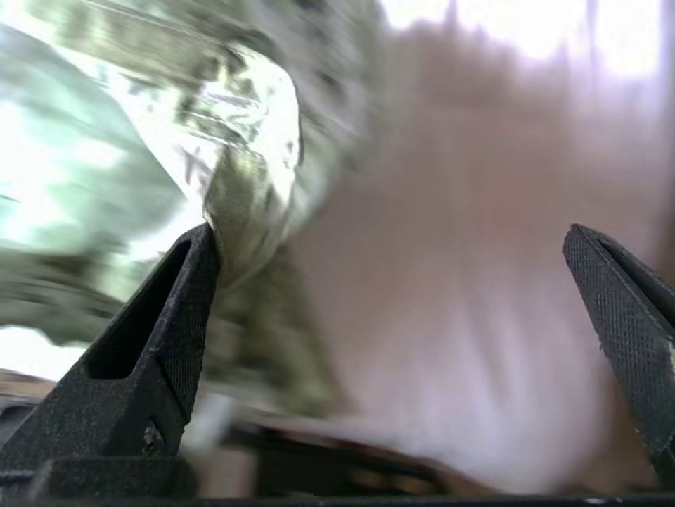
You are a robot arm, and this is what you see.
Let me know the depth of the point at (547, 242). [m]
I'd estimate 0.414 metres.
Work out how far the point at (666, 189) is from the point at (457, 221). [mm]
Roughly 190 millimetres.
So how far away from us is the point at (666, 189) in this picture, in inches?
Looks like 15.5 inches.
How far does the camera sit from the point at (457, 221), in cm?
Depth: 43.0 centimetres.
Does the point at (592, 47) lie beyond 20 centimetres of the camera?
Yep.
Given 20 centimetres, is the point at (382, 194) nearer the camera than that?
Nope.
